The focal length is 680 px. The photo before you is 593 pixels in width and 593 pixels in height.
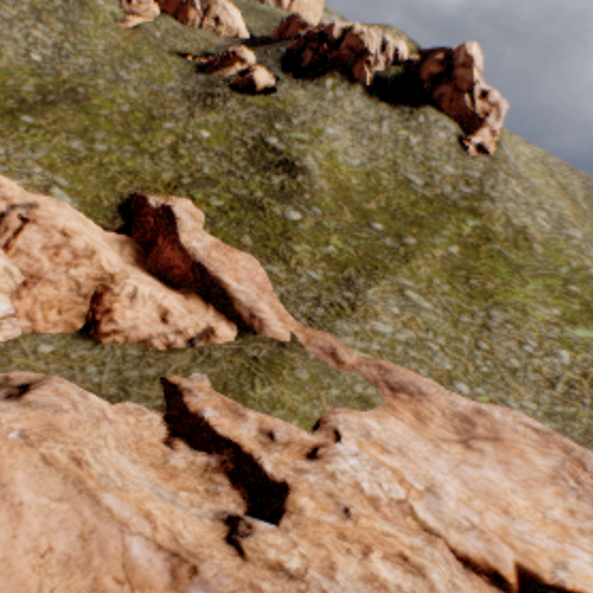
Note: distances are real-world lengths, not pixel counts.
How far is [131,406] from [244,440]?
6.86 m

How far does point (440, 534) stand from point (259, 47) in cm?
6857

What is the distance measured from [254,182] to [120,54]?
2861 cm

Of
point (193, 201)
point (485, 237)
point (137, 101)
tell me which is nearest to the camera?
point (193, 201)

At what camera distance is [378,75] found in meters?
72.0

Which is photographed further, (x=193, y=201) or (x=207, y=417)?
(x=193, y=201)

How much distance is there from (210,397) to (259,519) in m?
8.57

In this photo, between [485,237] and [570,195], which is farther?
[570,195]

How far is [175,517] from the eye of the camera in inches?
754

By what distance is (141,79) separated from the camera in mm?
67554

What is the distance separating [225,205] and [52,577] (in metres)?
36.3

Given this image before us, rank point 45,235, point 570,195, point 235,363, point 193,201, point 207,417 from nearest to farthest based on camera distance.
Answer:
point 207,417 → point 235,363 → point 45,235 → point 193,201 → point 570,195

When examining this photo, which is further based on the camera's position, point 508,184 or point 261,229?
point 508,184

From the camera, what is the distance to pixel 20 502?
17.6 metres

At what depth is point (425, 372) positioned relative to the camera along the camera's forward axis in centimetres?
3731

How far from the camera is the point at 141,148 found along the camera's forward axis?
55.4 metres

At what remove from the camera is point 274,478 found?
23015mm

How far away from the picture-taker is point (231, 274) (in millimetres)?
38919

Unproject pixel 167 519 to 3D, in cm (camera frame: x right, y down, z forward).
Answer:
(-367, 630, 1880)

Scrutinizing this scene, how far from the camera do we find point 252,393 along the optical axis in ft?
103

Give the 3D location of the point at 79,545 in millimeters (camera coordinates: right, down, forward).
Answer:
(-5709, 6528, 17289)

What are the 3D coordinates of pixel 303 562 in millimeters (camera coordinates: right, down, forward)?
(166, 7163, 18153)

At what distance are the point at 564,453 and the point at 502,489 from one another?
19.5ft
